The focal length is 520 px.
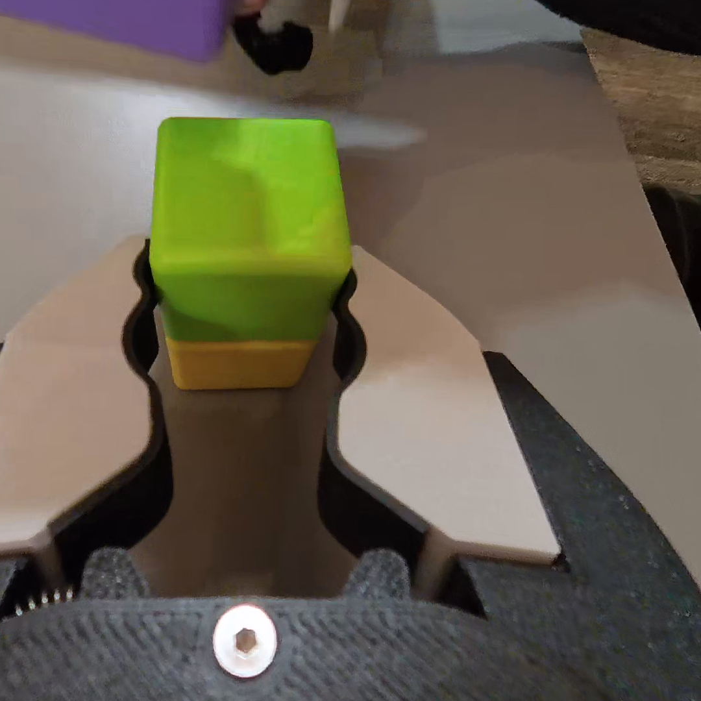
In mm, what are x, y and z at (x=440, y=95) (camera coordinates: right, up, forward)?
(43, 132, 264)

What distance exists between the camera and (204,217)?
10.3 cm

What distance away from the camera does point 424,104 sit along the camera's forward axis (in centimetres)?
25.8

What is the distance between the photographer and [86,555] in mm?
65

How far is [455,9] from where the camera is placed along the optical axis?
0.299m

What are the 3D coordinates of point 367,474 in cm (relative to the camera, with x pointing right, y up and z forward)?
(0.1, -1.6, 7.4)

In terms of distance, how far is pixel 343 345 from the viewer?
107 millimetres

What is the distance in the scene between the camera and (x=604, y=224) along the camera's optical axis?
0.254 meters

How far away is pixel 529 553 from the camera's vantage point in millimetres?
70

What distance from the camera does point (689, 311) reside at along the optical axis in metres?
0.245

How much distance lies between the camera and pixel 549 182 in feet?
0.842
